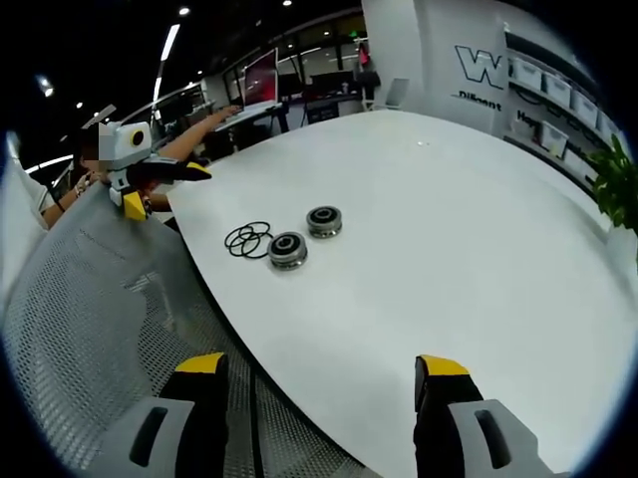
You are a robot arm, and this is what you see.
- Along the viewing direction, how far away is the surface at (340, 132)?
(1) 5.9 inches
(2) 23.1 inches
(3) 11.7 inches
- 2
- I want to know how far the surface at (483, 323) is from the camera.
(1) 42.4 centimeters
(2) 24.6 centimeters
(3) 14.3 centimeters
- 3
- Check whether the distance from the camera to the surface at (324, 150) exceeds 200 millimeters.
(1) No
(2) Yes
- 2
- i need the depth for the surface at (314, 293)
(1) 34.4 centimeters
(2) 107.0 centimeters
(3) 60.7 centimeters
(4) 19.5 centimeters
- 4
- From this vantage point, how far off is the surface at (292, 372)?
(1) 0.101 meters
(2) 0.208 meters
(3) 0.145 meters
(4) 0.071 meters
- 3
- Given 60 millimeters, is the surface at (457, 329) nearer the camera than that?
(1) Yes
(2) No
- 2
